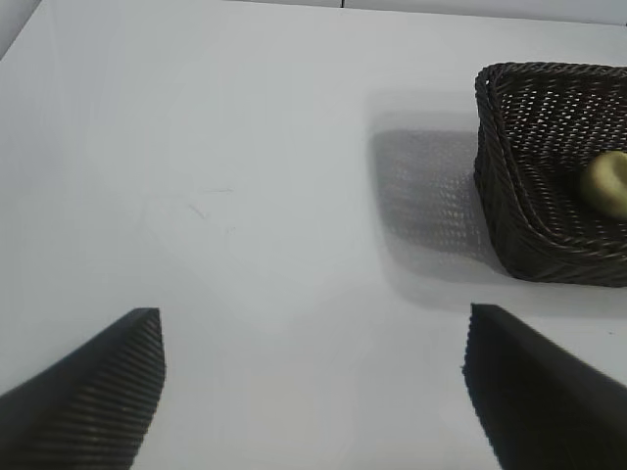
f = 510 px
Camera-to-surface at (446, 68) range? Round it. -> 60 cm
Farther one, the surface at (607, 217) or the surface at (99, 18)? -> the surface at (99, 18)
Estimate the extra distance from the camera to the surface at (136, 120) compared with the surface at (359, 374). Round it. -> 14 cm
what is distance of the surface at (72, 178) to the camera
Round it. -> 45 cm
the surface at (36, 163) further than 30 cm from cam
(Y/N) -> Y
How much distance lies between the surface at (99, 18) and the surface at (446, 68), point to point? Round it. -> 41 cm
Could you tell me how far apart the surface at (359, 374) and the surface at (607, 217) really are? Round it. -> 28 cm
